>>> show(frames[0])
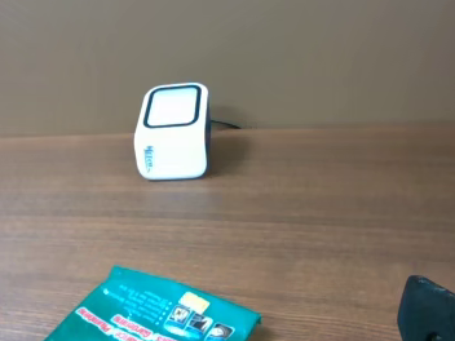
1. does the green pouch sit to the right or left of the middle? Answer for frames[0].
Left
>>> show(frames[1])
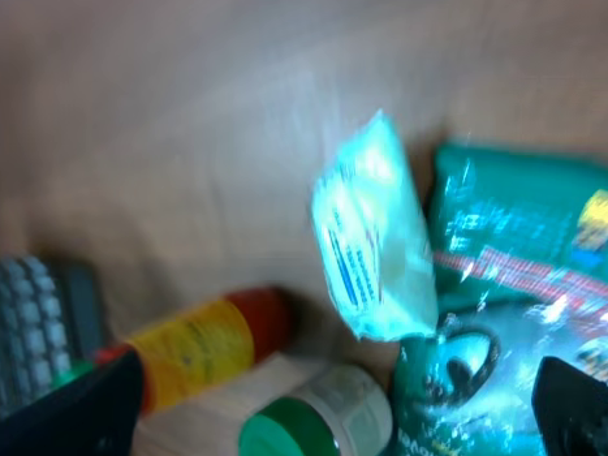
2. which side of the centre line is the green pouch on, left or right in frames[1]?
Right
